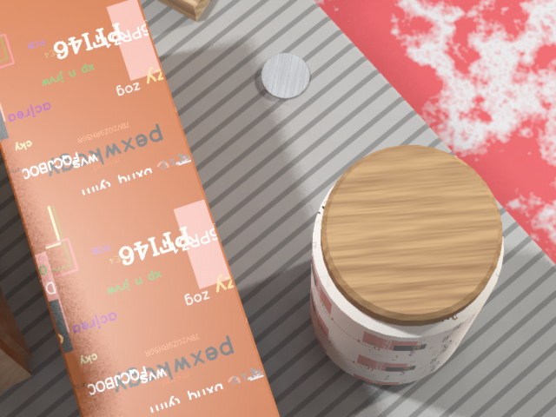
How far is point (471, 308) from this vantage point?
1.746ft

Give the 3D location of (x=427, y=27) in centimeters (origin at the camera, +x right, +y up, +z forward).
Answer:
(13.9, 16.8, 135.5)

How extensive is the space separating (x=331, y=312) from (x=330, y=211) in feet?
0.17

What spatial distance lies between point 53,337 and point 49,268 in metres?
0.16

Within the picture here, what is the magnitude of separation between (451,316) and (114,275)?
12.2 centimetres

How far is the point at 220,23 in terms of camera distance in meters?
0.70

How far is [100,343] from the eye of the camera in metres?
0.50

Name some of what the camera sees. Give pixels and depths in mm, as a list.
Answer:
- coin (285,76): 691 mm

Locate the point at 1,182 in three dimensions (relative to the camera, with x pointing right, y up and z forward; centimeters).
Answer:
(-12.9, 1.2, 68.1)

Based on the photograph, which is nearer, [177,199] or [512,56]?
[177,199]

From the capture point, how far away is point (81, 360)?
498 millimetres

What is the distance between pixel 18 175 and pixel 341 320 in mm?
132

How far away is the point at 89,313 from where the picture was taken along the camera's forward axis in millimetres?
502

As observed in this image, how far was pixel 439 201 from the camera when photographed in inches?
20.63

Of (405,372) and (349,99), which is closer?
(405,372)

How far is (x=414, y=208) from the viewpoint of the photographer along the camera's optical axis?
523 millimetres

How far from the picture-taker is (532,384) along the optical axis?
0.65 m

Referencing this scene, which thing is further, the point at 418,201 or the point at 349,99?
the point at 349,99
